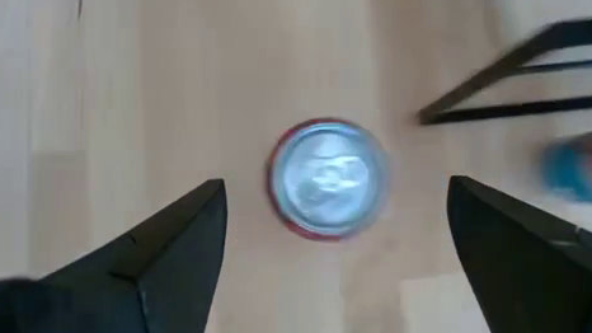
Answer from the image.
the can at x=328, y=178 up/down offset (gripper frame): down by 4 cm
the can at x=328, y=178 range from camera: 21 cm
